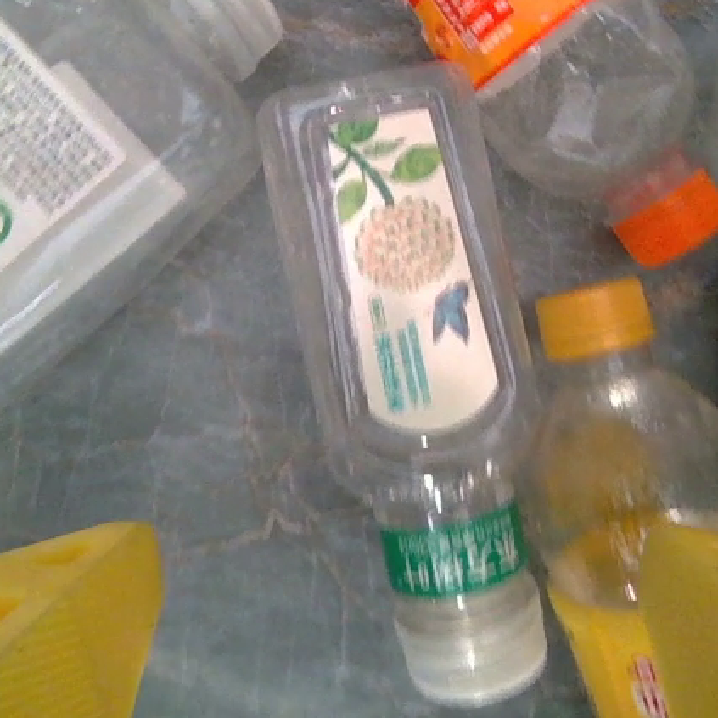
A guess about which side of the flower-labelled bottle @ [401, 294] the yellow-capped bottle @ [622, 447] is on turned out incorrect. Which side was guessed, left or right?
Left
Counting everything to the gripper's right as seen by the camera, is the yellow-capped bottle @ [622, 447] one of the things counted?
Yes
